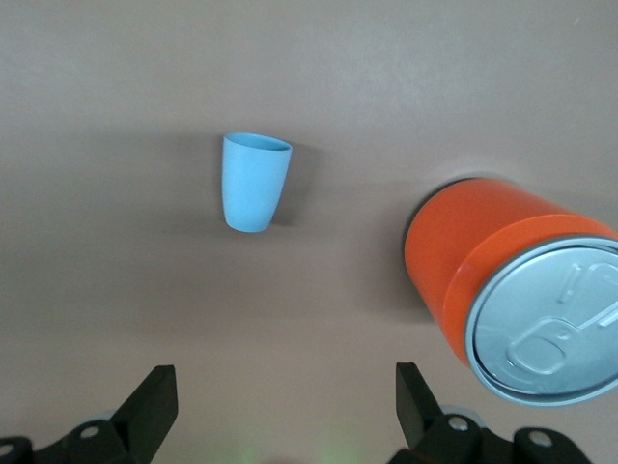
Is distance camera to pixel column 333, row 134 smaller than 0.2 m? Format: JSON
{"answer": false}
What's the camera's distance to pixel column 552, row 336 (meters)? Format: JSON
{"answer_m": 0.316}
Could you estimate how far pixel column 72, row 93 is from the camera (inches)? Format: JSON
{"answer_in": 17.7}
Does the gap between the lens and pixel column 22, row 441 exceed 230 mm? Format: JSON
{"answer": false}
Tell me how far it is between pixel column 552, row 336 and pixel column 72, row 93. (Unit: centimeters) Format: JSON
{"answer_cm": 57.5}
